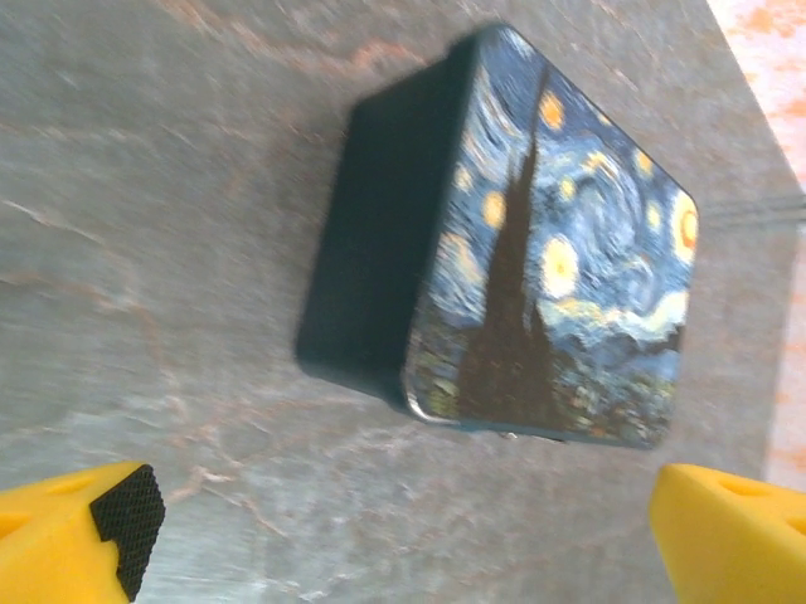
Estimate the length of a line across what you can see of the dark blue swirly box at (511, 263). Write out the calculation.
Real size ≈ 12.7 cm
Edges: (472, 427), (558, 70)
Size in the image = sqrt((558 - 472)^2 + (427 - 70)^2) = 367 px
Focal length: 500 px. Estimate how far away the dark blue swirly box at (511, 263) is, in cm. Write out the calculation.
Depth = focal length * real size / size in the image = 500 * 12.7 / 367 = 17.3 cm
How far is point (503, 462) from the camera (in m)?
0.28
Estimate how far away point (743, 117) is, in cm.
50.2
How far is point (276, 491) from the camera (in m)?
0.19
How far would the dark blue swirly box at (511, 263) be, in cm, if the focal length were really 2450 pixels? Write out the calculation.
Depth = focal length * real size / size in the image = 2450 * 12.7 / 367 = 84.8 cm
